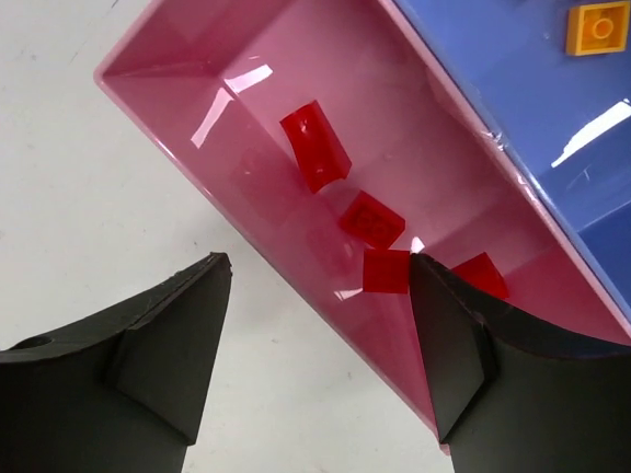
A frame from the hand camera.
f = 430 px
<question>Measuring how far the orange lego at (598, 26) is from the tiny red brick at (387, 267), with the tape's end hooked on the tiny red brick at (387, 267), which way does the tape run across the photo: left or right?</question>
<answer>right</answer>
<question>If the orange lego at (598, 26) were pushed toward the left edge of the photo, would it get horizontally farther from the tiny red brick at (387, 267)?</question>
<answer>no</answer>
